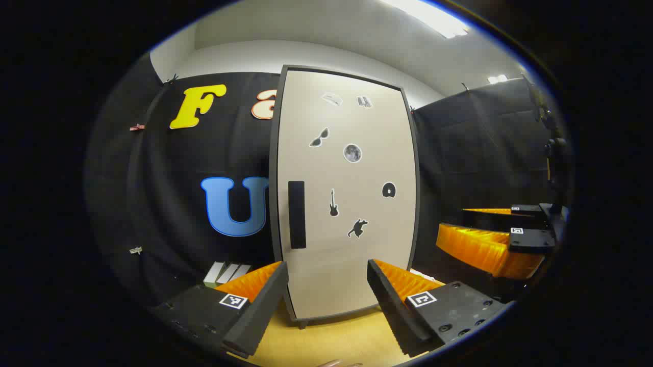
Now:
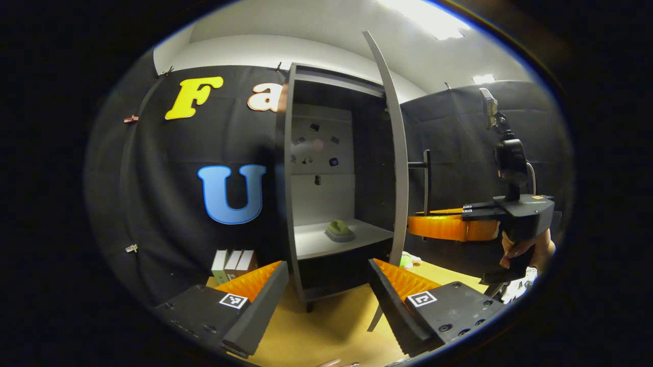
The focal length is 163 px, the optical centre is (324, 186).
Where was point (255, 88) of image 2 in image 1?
[259, 96]
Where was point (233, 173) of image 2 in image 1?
[236, 185]
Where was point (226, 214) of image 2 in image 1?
[228, 226]
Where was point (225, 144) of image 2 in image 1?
[228, 155]
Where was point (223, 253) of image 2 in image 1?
[220, 265]
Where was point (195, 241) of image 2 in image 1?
[197, 250]
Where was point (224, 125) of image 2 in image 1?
[227, 135]
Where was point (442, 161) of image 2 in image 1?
[463, 171]
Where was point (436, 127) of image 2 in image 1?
[455, 133]
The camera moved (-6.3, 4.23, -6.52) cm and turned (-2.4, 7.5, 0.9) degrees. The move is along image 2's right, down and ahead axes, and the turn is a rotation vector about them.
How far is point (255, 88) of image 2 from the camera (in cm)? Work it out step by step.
Match in image 1: (259, 96)
Lens distortion: too large to triangulate
Depth by eye: about 70.0 cm
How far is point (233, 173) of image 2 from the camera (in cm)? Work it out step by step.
Match in image 1: (236, 185)
Lens distortion: too large to triangulate
Depth by eye: about 68.1 cm
